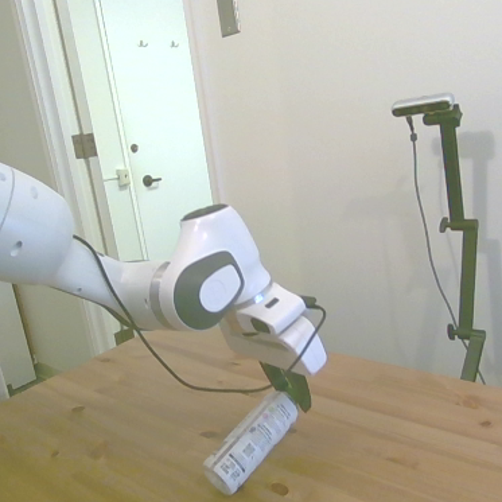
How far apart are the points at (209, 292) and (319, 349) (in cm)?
17.9
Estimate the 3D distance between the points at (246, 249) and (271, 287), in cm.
6.9
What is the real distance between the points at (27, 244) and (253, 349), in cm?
40.3
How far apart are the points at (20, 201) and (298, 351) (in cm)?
38.5
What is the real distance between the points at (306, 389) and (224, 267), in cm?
26.4
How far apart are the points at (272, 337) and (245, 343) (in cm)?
11.0
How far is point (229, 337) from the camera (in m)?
0.843
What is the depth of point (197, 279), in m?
0.632
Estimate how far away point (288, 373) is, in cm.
77.3
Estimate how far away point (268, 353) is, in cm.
76.9
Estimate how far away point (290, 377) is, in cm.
77.8
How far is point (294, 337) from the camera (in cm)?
69.6
